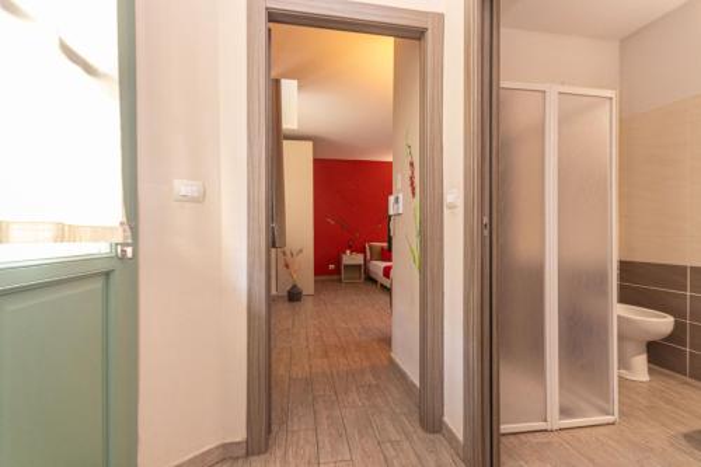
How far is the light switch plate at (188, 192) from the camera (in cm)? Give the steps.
Endpoints: (173, 190), (204, 190)
Real size ≈ 13.2 cm
Size in the image = 204 − 173 = 31 px
Focal length ≈ 340 px
Depth = focal length × real size ÷ size in the image = 340 × 13.2 ÷ 31 = 144.8 cm
